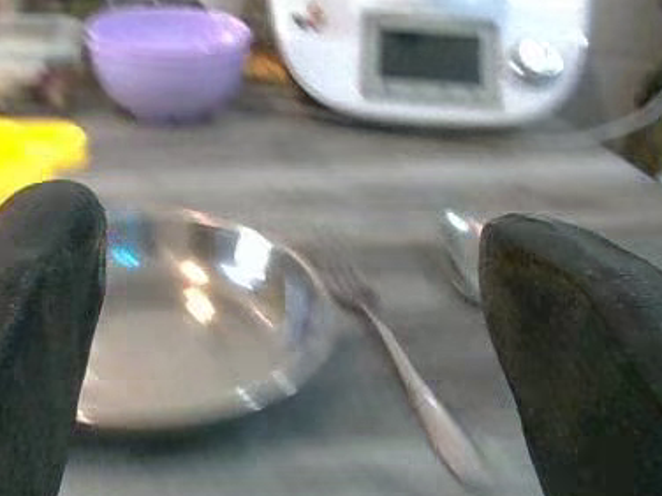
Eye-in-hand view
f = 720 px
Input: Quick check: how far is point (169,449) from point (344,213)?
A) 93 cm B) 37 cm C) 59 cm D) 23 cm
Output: D)
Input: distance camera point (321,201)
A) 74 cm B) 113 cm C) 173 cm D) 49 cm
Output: D)
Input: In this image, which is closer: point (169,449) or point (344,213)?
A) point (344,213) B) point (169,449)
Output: B)
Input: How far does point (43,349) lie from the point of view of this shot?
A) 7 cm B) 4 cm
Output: A)
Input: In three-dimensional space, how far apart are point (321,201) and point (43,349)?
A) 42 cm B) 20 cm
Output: A)
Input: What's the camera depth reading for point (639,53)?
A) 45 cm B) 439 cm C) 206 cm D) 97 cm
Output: D)
